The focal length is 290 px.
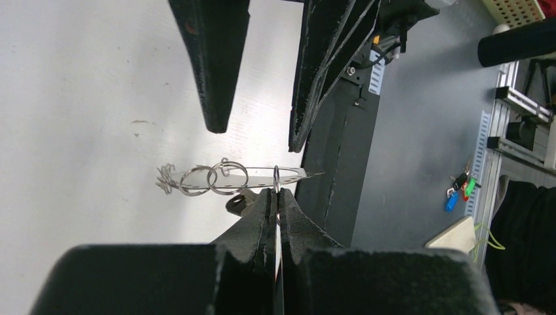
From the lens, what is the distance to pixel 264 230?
3.56 inches

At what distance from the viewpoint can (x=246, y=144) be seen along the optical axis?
40.3 centimetres

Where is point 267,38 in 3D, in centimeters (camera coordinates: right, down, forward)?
(-2.1, -17.5, 40.9)

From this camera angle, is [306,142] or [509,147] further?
[509,147]

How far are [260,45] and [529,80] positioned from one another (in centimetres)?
292.3

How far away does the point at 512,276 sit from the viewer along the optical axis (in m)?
0.802

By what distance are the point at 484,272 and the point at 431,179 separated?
0.380 m

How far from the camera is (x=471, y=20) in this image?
0.634 metres

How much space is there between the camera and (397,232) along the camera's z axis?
55.7cm

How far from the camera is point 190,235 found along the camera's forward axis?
375mm

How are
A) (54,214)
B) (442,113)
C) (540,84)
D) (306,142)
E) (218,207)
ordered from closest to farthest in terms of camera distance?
(54,214), (218,207), (306,142), (442,113), (540,84)

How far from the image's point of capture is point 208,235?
0.385 m

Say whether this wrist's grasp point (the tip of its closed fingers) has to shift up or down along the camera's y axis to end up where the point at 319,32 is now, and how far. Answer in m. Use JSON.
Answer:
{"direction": "up", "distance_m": 0.065}

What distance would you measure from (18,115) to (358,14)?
0.345m

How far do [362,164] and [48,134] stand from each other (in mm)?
442

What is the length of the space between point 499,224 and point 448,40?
0.571m

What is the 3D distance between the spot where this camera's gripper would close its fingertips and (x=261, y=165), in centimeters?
26.8

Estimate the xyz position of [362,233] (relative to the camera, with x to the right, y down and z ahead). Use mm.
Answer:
(146, 133, 514)

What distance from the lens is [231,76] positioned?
147 mm

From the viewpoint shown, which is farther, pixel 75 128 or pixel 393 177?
pixel 393 177

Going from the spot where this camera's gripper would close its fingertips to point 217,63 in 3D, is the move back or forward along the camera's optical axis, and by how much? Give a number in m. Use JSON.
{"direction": "back", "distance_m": 0.018}

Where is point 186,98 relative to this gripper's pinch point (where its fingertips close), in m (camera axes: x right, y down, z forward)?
(-0.120, -0.097, 0.214)

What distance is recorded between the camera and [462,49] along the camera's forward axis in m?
0.625

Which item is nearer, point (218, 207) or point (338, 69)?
point (338, 69)

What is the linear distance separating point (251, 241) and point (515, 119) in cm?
92.0

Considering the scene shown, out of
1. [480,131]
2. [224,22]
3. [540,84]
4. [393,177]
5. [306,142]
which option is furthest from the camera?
[540,84]

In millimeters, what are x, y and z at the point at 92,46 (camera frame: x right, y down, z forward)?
(-212, -127, 314)
